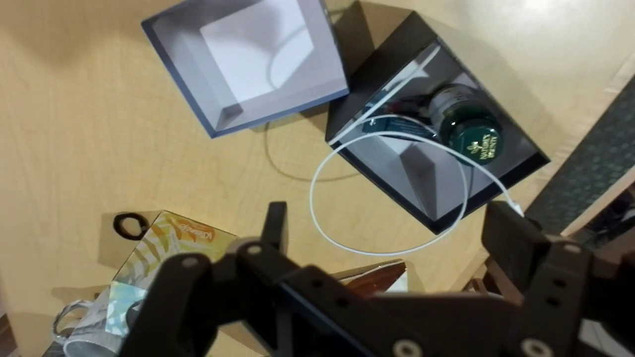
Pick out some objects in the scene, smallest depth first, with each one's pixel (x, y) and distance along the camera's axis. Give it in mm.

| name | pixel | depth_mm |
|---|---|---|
| green bottle | [464, 123] | 308 |
| gray box lid | [238, 65] | 391 |
| black open box | [424, 179] | 436 |
| black hair tie | [118, 220] | 536 |

